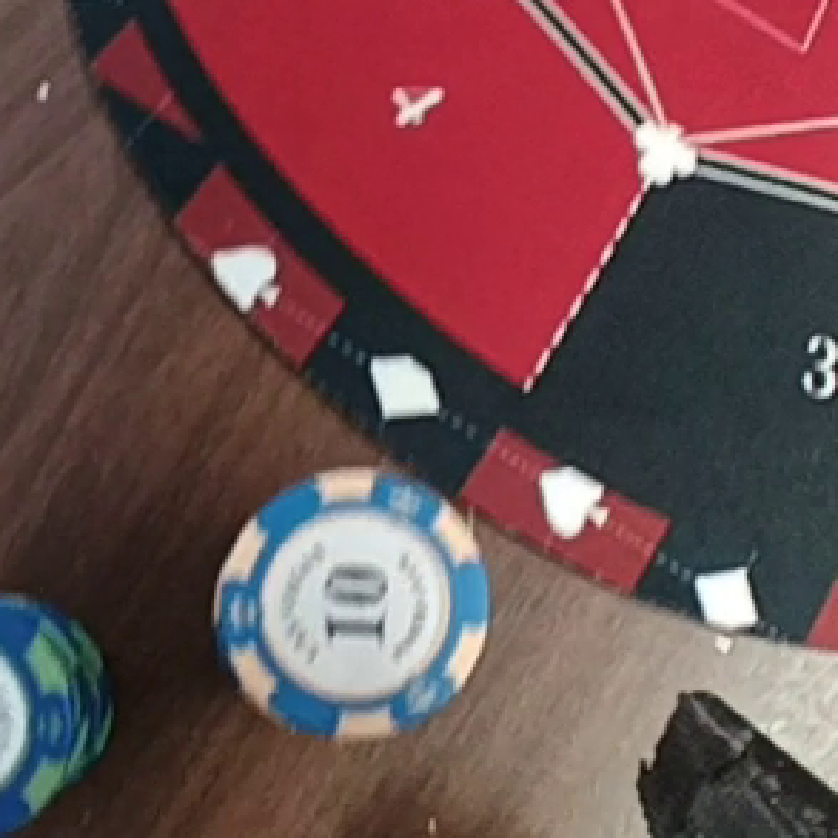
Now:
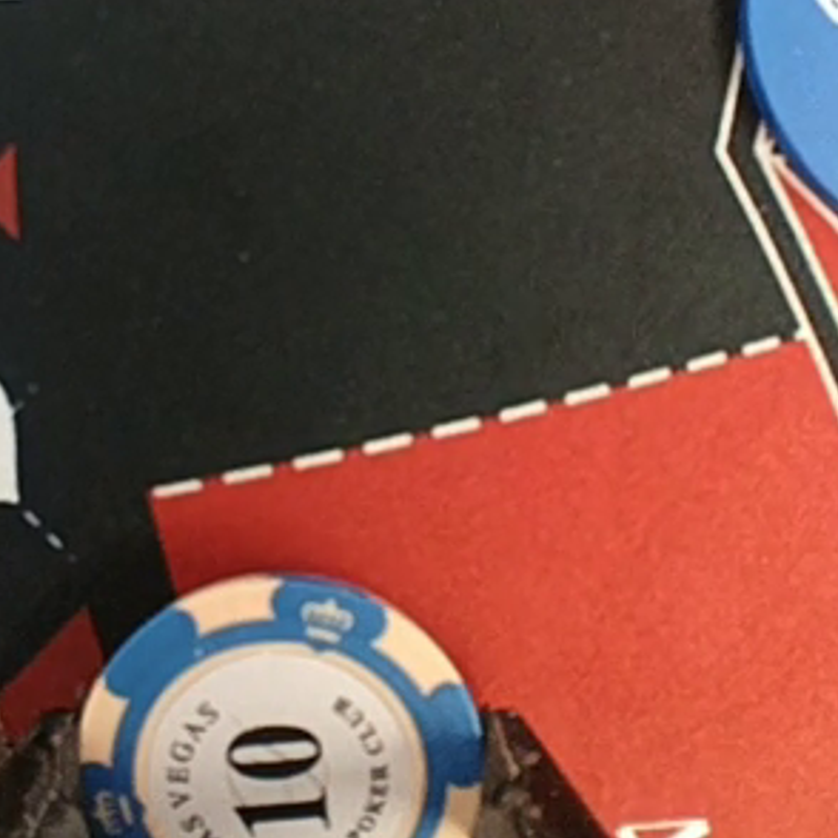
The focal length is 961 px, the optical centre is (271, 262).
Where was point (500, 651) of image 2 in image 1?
[316, 19]
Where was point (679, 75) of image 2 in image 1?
out of view
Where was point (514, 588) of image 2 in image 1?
out of view
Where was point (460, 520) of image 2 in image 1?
out of view
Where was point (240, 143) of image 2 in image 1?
out of view
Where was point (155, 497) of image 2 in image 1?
out of view
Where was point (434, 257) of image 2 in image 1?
out of view
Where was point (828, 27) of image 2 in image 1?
out of view
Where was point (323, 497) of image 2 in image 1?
out of view
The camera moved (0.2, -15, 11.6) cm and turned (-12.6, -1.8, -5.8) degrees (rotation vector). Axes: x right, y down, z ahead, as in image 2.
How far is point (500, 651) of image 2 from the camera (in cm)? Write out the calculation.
Same point in image 1: (316, 19)
Lens distortion: too large to triangulate
Depth by eye ≈ 9.7 cm
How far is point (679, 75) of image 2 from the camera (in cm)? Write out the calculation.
Same point in image 1: out of view, so can't triangulate
Depth by eye ≈ 10.8 cm
